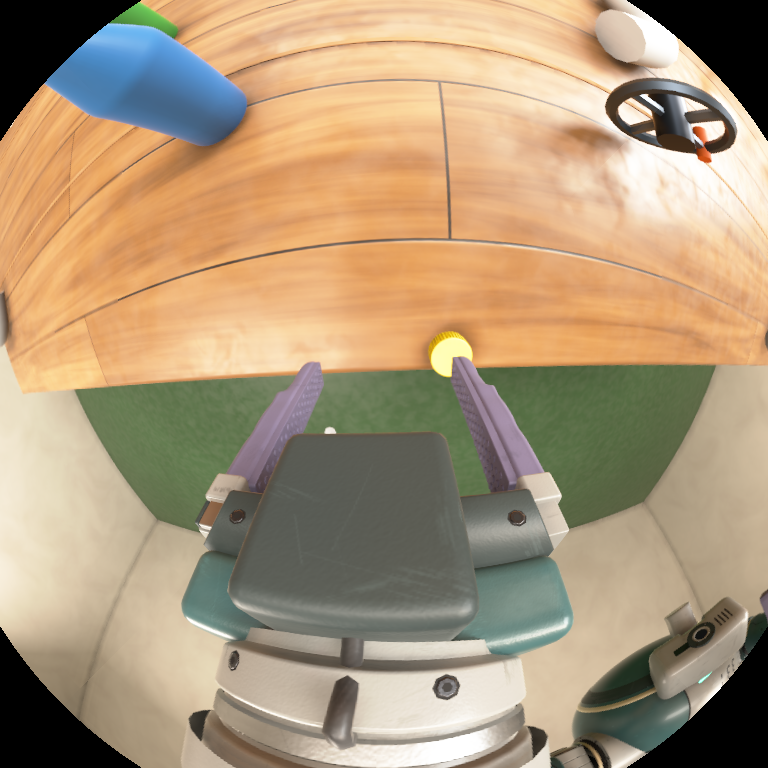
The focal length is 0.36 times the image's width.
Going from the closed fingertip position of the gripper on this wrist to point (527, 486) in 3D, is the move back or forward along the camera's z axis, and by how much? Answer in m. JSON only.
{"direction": "back", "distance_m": 0.098}

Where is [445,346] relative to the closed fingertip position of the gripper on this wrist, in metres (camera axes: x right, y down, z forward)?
(0.046, -0.021, 0.036)

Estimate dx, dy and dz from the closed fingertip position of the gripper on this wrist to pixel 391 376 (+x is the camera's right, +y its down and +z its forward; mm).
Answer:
(28, -22, 912)

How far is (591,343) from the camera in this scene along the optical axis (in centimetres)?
21.4

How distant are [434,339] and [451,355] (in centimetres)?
1.9

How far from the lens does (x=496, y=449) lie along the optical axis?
0.291ft

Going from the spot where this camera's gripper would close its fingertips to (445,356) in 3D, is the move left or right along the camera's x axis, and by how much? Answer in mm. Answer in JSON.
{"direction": "right", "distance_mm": 46}

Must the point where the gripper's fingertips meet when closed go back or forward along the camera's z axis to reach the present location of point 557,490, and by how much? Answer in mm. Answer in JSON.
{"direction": "back", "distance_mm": 102}

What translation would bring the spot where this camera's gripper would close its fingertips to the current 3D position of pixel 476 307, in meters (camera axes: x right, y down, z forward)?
(0.072, -0.053, 0.036)

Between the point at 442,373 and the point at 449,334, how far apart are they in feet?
0.104

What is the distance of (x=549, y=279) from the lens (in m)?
0.189

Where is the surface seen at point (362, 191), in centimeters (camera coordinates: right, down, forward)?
(-1.5, -13.8, 16.3)

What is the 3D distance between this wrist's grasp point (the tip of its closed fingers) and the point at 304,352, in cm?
9.1

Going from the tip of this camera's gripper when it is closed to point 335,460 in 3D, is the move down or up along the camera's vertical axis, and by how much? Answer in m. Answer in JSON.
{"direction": "down", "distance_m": 0.021}

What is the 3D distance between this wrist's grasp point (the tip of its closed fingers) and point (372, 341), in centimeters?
5.9

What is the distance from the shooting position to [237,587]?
0.024 meters

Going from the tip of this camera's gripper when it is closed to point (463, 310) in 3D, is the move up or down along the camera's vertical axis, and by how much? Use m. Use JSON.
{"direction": "up", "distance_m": 0.050}

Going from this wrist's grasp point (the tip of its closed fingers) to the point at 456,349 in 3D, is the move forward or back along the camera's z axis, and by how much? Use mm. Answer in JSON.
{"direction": "forward", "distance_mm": 37}

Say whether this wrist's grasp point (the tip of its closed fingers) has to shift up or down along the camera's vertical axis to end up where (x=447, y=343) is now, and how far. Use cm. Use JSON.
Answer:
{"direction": "up", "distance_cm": 2.3}

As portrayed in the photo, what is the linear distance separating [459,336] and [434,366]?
0.101ft
